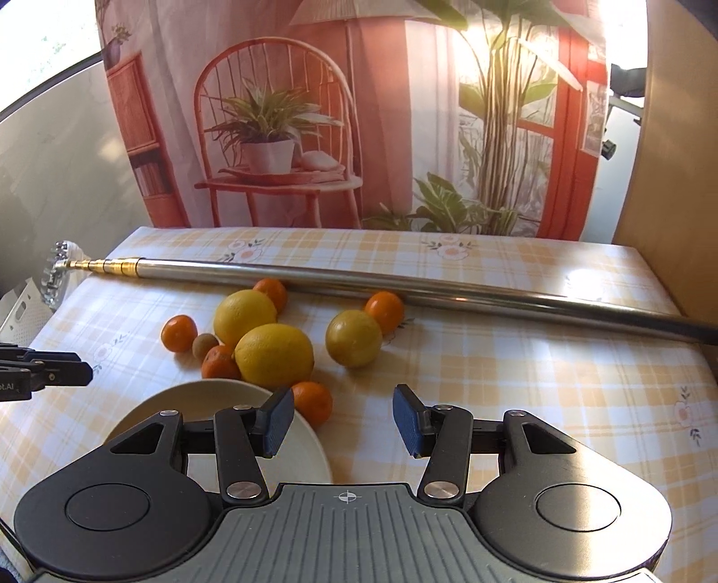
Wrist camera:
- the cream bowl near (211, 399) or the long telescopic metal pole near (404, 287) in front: the cream bowl
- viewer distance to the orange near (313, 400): 23.2 centimeters
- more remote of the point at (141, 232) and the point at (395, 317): the point at (141, 232)
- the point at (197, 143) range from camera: 72.5 centimeters
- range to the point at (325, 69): 53.1 centimeters
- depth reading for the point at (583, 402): 22.3 centimeters
